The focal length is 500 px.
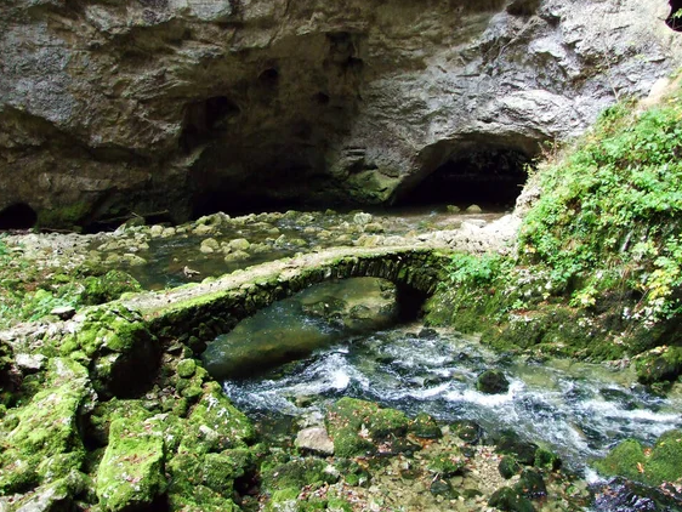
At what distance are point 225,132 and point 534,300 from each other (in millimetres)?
11979

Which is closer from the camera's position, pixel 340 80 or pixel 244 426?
pixel 244 426

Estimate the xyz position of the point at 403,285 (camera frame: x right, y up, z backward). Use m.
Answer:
(0.97, -0.46, -7.84)

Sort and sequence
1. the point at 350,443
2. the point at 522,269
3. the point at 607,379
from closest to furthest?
the point at 350,443 < the point at 607,379 < the point at 522,269

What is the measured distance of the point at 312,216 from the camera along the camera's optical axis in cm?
1491

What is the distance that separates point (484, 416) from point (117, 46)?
1254 cm

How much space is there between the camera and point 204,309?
6.08m

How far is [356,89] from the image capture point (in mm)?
15959

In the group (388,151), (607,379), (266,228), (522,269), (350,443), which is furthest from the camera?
(388,151)

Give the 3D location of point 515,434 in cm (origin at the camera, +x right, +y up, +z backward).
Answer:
(164, -168, -473)

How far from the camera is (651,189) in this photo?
5.83 metres

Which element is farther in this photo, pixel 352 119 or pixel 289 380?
pixel 352 119

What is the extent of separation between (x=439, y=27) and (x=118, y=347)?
1249cm

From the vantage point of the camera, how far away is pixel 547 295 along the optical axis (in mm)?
6393

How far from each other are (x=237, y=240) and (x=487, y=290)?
6469 millimetres

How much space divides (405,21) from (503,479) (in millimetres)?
13101

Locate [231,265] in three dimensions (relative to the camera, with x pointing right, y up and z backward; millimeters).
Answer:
(-2265, -187, -10443)

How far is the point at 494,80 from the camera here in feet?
44.5

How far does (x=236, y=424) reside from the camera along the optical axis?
15.5 feet

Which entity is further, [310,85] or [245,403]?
[310,85]

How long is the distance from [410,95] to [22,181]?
11.2 metres

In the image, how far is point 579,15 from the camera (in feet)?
37.6

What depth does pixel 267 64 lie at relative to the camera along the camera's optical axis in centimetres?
1442
